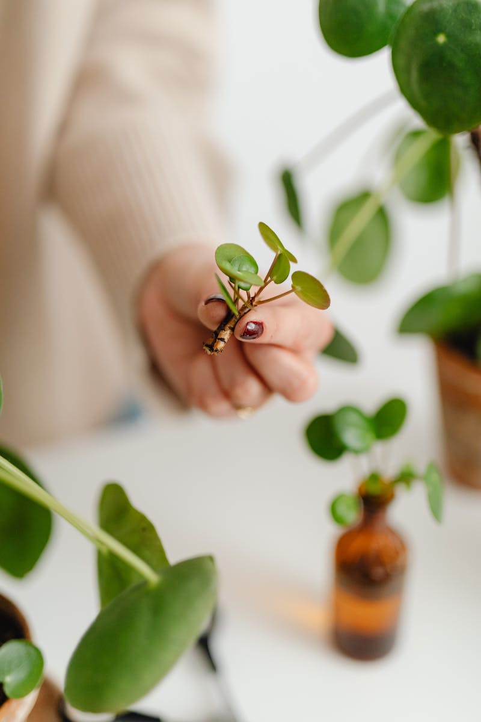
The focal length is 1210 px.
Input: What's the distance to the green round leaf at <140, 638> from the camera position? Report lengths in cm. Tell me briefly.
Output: Looks like 49.1cm.
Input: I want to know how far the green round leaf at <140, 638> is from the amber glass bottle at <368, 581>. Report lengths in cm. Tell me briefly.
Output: They're about 25.2cm apart.
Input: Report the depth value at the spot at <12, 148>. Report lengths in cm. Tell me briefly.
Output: Looks like 95.9cm.
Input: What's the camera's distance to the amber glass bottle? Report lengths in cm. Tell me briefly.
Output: Looks like 71.4cm.
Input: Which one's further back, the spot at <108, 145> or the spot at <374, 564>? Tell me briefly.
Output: The spot at <108, 145> is further away.
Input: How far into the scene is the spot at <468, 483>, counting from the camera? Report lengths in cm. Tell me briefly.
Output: Its depth is about 87.1cm.
